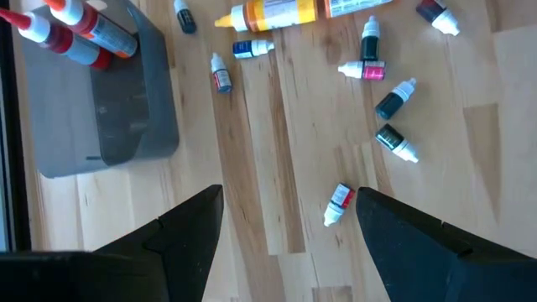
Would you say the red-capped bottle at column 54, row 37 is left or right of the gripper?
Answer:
left
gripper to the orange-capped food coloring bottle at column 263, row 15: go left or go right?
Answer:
left
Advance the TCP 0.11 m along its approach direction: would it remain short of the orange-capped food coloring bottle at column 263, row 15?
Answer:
yep
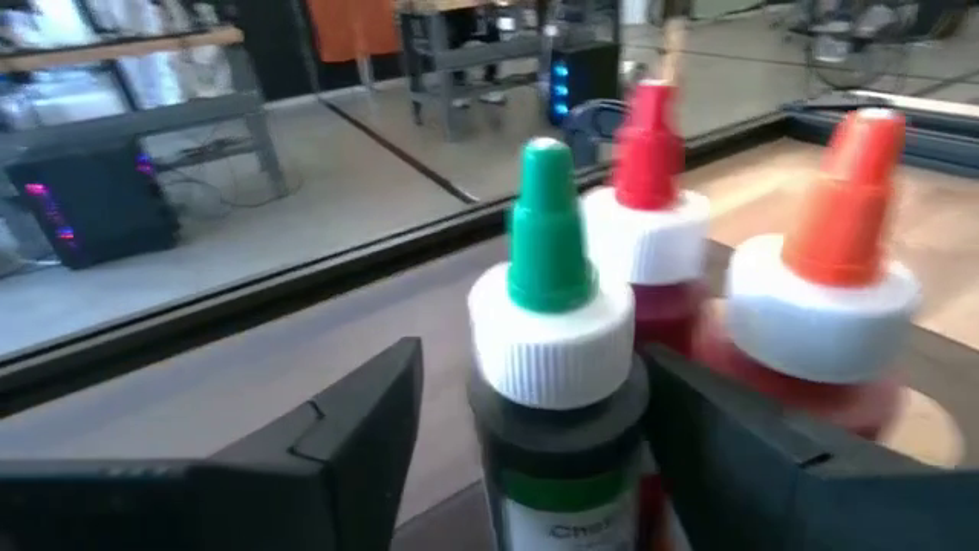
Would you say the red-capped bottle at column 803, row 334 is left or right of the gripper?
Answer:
right
